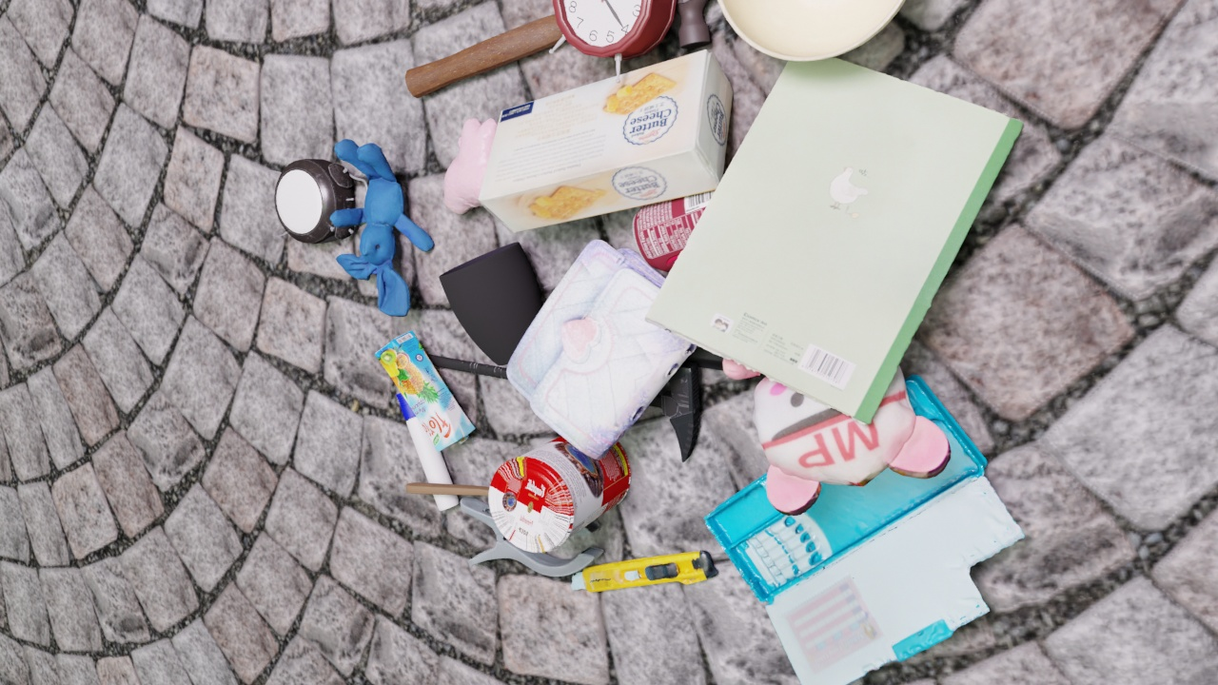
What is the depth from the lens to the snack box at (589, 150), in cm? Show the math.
Edge pixels: (482, 184), (730, 114)
Actual size across the line of sight ≈ 21.8 cm
Size in pixels = √((730 − 482)² + (184 − 114)²) = 258 px
Focal length ≈ 870 px
Distance from the camera = focal length × actual size / size in pixels = 870 × 21.8 / 258 = 73.5 cm
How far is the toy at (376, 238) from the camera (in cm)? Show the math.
Edge pixels: (341, 140), (406, 314)
Actual size across the line of sight ≈ 19.1 cm
Size in pixels = √((406 − 341)² + (314 − 140)²) = 186 px
Distance from the camera = focal length × actual size / size in pixels = 870 × 19.1 / 186 = 89.3 cm
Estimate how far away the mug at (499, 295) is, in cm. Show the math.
Edge pixels: (460, 264), (507, 364)
Actual size across the line of sight ≈ 10.6 cm
Size in pixels = √((507 − 460)² + (364 − 264)²) = 110 px
Distance from the camera = focal length × actual size / size in pixels = 870 × 10.6 / 110 = 83.8 cm
